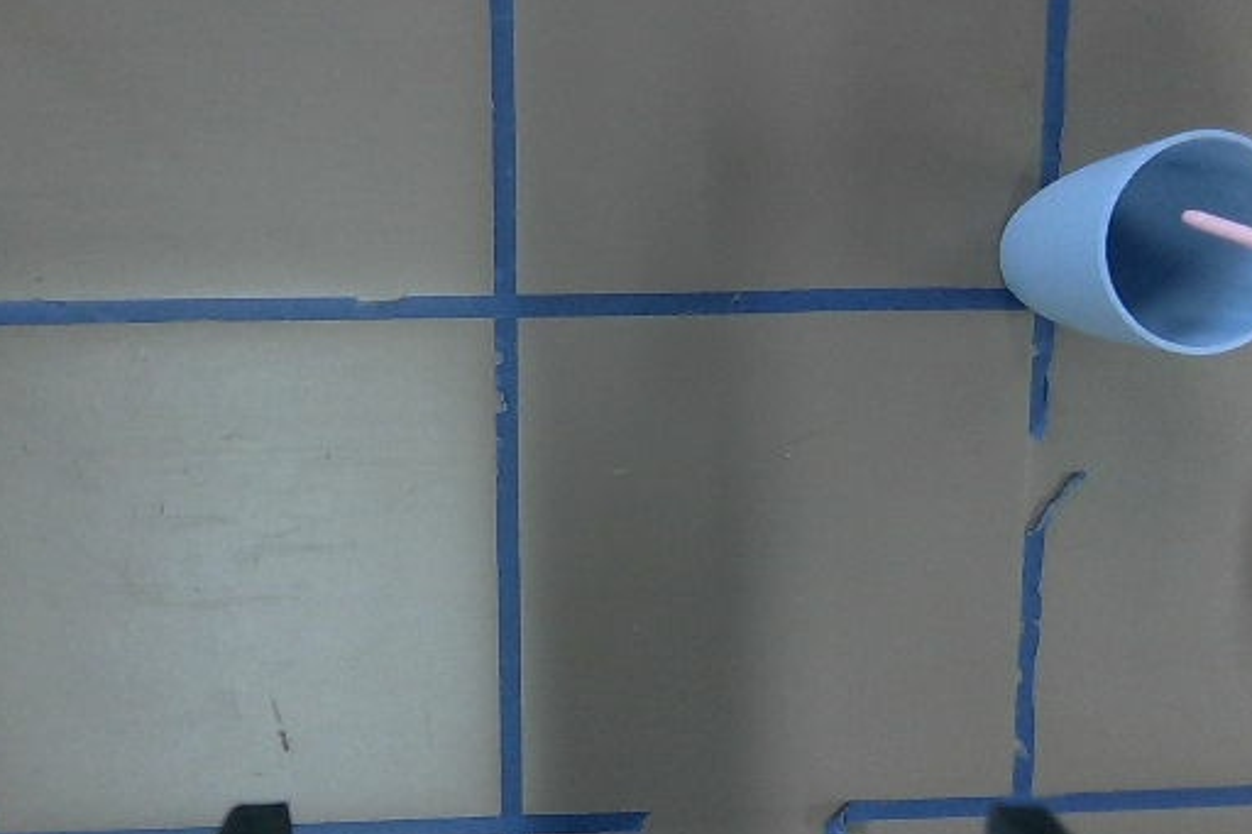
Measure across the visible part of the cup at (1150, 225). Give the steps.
Real size ≈ 7.8 cm
Endpoints: (1127, 153), (1191, 353)
Size in pixels = √((1191 − 1127)² + (353 − 153)²) = 210 px
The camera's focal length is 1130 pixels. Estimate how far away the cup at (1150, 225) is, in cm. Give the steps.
Distance from the camera = focal length × real size / size in pixels = 1130 × 7.8 / 210 = 42.0 cm
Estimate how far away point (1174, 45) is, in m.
0.496
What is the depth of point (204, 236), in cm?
48.4
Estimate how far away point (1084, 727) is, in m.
0.532
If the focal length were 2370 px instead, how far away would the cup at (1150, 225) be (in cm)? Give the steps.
Distance from the camera = focal length × real size / size in pixels = 2370 × 7.8 / 210 = 88.0 cm
